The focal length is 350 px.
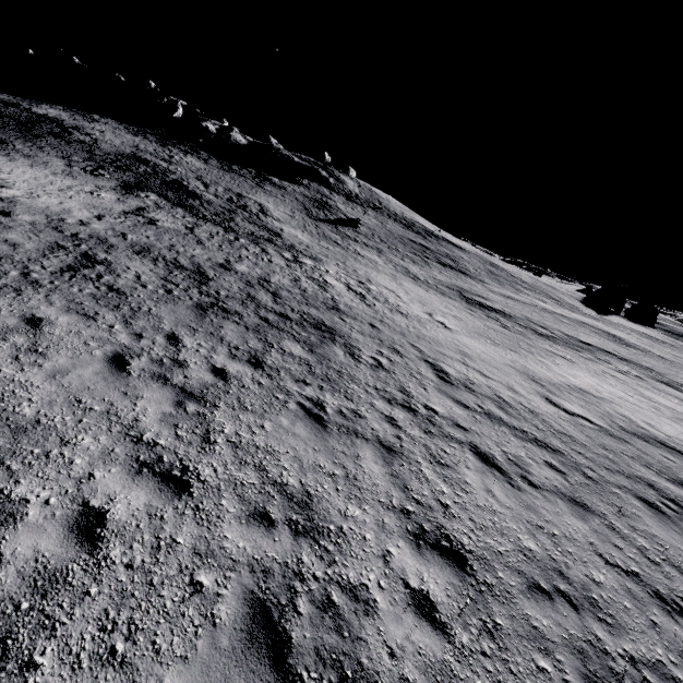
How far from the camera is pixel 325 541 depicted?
186 inches

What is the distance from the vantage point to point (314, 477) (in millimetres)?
5745

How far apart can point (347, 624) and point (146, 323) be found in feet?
26.6

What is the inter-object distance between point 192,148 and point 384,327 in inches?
1893

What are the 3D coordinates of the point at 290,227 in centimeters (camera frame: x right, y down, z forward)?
(-459, -1033, 3163)

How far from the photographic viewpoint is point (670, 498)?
8.78 m

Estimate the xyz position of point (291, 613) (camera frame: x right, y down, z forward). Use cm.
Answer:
(-54, 296, 380)

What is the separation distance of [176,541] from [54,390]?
365cm

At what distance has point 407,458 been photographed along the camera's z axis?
6988mm

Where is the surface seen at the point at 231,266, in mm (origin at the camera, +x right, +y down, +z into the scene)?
(-5144, -3509, 16376)

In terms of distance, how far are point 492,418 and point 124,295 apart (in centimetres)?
1122

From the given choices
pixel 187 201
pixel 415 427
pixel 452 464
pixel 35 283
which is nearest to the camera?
pixel 452 464

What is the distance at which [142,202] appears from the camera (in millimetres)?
22744

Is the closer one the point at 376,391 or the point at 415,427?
the point at 415,427

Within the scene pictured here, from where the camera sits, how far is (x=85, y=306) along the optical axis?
891 centimetres

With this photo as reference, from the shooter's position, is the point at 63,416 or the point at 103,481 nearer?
the point at 103,481

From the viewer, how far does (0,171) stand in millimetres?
18604

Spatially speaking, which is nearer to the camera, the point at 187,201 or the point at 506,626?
the point at 506,626

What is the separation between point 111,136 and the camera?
3743cm

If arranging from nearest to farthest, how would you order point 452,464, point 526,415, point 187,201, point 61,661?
point 61,661 < point 452,464 < point 526,415 < point 187,201

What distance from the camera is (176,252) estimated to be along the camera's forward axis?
15799mm

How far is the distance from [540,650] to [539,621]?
39 cm

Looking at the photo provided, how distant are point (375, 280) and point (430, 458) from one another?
18.2 metres
